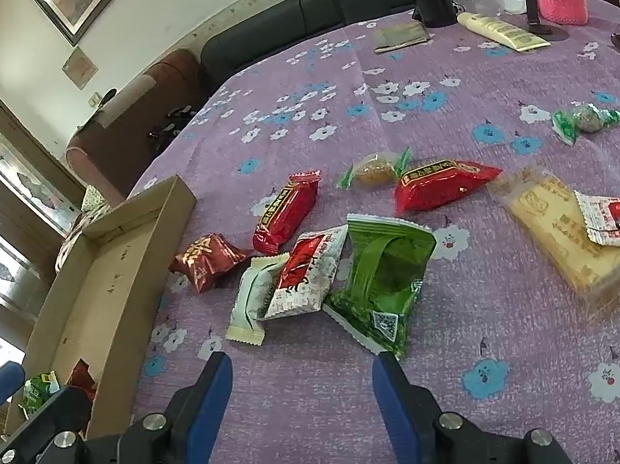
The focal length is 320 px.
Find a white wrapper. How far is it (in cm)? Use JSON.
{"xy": [253, 305], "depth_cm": 17.3}
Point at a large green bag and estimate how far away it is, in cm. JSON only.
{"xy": [380, 282], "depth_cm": 13.5}
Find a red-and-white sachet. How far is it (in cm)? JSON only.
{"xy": [307, 274], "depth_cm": 16.7}
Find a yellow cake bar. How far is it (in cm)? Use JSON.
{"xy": [560, 235], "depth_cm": 11.4}
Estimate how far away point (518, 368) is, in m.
0.106
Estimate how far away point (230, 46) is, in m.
1.275
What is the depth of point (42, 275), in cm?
229.0
